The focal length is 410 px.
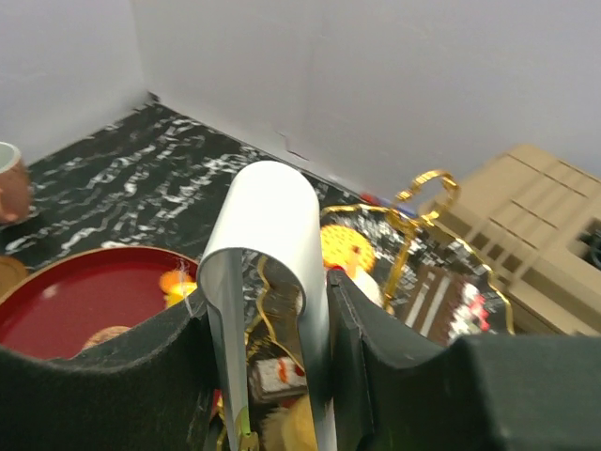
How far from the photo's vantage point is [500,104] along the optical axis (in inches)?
22.44

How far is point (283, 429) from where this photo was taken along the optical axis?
0.312m

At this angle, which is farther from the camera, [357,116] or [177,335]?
[357,116]

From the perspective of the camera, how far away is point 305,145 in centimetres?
79.0

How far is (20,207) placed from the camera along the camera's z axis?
59.4 cm

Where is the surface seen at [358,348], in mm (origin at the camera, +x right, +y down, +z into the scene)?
(11, 23, 77)

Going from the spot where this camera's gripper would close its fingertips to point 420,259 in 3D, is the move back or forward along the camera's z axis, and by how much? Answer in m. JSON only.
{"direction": "forward", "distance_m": 0.129}

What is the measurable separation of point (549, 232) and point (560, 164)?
0.145 m

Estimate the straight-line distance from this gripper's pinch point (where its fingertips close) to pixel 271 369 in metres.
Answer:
0.203

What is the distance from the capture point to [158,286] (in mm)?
556

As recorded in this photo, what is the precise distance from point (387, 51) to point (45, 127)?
2.077 feet

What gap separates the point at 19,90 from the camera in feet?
2.267

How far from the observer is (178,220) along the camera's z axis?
654mm

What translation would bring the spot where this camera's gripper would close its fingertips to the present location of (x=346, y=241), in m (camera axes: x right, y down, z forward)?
(0.040, -0.008, 0.138)

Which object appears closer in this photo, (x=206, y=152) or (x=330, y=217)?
(x=330, y=217)

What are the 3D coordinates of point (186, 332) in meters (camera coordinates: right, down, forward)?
(-0.025, 0.023, 0.088)

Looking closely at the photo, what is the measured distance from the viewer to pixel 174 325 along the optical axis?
0.090 metres

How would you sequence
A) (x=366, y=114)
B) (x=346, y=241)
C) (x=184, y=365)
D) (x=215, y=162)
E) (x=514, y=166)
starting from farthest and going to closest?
(x=215, y=162), (x=366, y=114), (x=514, y=166), (x=346, y=241), (x=184, y=365)

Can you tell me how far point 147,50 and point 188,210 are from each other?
16.48 inches

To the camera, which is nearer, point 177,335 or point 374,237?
point 177,335

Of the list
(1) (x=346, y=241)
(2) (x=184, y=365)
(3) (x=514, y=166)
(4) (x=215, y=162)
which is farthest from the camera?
(4) (x=215, y=162)

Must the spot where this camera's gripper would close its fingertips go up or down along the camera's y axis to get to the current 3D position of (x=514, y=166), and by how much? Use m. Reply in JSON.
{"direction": "up", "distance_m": 0.089}

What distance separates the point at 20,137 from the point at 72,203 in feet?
0.652

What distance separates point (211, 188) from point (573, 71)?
55.5 centimetres

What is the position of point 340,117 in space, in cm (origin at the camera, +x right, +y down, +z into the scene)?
(7.0, -18.9, 71.9)

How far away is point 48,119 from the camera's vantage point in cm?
75.9

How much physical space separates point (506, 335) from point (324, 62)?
703 millimetres
